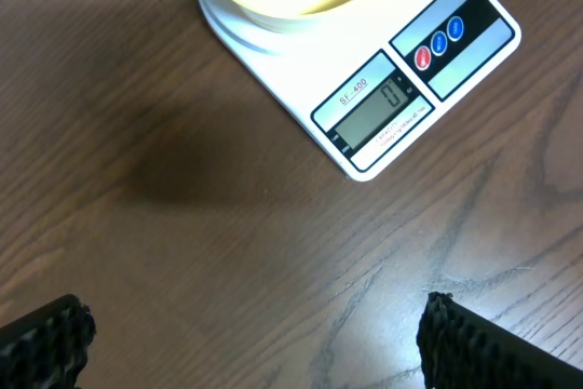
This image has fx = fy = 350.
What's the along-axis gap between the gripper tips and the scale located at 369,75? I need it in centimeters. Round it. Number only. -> 18
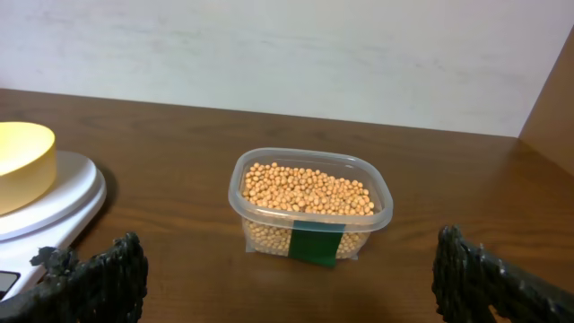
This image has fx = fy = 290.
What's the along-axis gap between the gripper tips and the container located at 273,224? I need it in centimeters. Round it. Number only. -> 14
